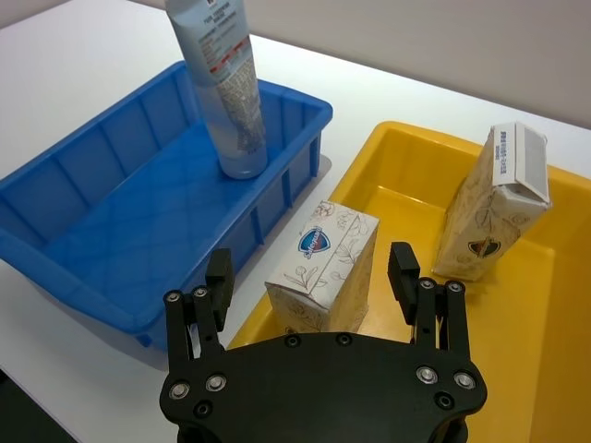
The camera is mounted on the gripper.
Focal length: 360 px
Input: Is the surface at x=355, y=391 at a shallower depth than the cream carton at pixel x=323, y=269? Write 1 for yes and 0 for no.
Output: 1
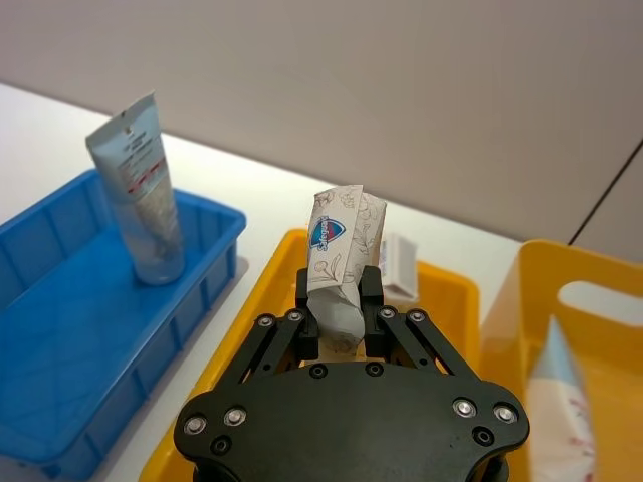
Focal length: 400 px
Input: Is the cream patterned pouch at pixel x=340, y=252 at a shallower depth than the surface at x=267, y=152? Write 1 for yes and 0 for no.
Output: 1
